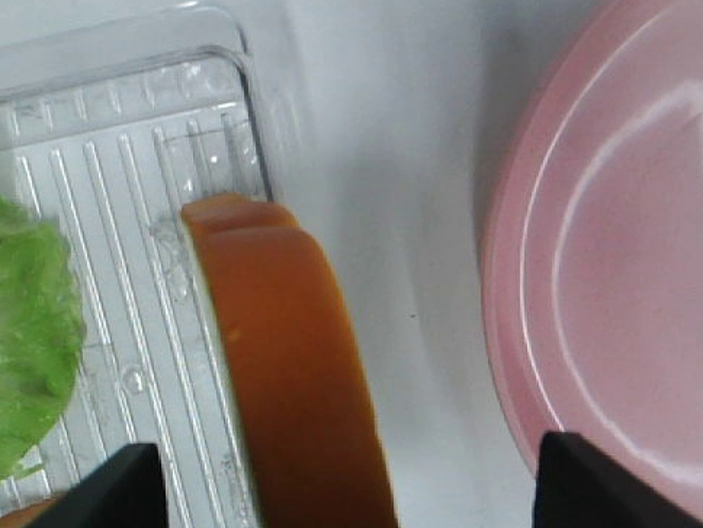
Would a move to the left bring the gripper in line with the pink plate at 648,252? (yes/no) no
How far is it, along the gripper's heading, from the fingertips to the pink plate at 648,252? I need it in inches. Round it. 4 in
